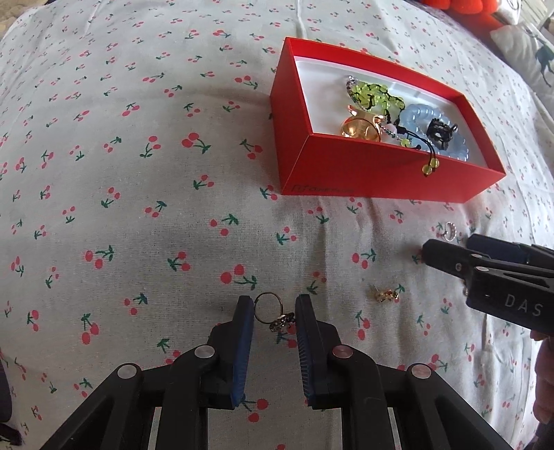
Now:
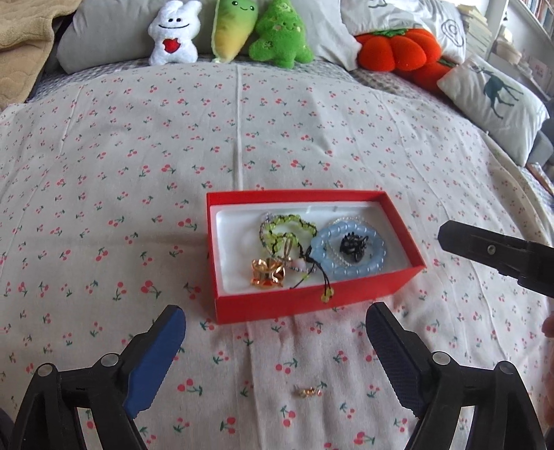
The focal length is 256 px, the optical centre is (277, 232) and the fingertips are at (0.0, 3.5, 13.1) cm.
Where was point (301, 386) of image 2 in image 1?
[378, 286]
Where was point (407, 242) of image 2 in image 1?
[486, 146]
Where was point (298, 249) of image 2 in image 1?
[386, 118]
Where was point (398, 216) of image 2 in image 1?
[477, 120]
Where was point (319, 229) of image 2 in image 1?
[406, 105]
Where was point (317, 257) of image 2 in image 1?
[410, 129]
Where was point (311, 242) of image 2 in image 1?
[399, 114]
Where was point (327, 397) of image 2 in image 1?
[405, 305]
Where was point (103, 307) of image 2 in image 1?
[125, 168]
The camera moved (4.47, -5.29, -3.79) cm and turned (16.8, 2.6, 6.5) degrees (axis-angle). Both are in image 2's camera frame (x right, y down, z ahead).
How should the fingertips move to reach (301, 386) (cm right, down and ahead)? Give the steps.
Match in image 1: (378, 286)
Lens distortion: large, but it has little effect on this depth
Corrected for the turn = (378, 286) rotated by (-16.8, -2.6, -6.5) degrees = (385, 357)
Shift in x = 385 - 301 = 84 px
Pixels from centre = 385 - 277 = 108 px
Depth = (focal length · move right - pixels from centre · move ahead) / shift = (256 · 4.47 - 108 · (-3.79)) / 84 = (1144.32 - (-409.32)) / 84 = 1553.64 / 84 = 18.5 cm
Right of the camera ≈ 2.0 cm
Down from the camera ≈ 12.8 cm
Offset = (right, down, depth) - fingertips = (2.0, 12.8, 18.5) - (0.0, 3.5, 13.1) = (2.0, 9.3, 5.4) cm
Between the fingers? no
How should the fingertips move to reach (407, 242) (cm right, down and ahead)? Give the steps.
Match in image 1: (486, 146)
Lens distortion: too large to triangulate
Depth by eye ≈ 22.1 cm
Right of the camera ≈ 12.4 cm
Down from the camera ≈ 0.9 cm
Offset = (right, down, depth) - fingertips = (12.4, 0.9, 22.1) - (0.0, 3.5, 13.1) = (12.4, -2.6, 9.0) cm
Between the fingers? no
